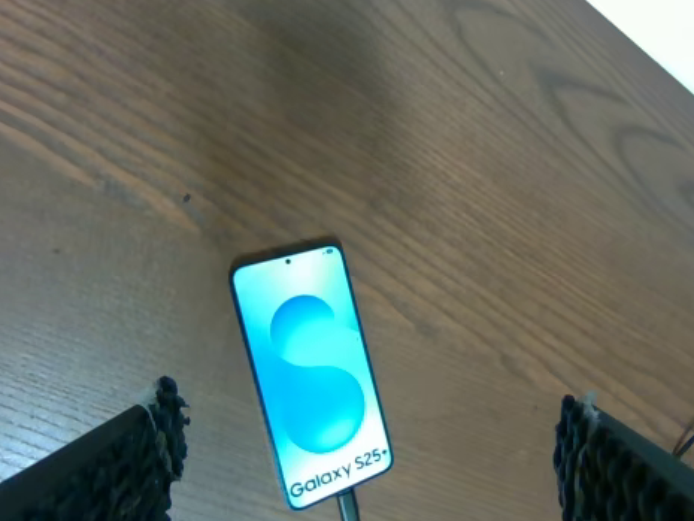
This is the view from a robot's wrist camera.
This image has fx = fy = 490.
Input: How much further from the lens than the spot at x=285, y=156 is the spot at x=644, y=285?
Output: 114 mm.
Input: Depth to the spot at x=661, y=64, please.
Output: 468 mm.
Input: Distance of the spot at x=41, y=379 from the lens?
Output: 265 mm.
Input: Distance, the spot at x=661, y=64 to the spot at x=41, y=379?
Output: 584 mm.
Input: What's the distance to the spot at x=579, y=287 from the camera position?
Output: 406 mm.
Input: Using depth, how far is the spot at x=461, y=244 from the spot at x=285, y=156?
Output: 146 mm.
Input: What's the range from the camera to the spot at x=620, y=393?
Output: 414 mm.
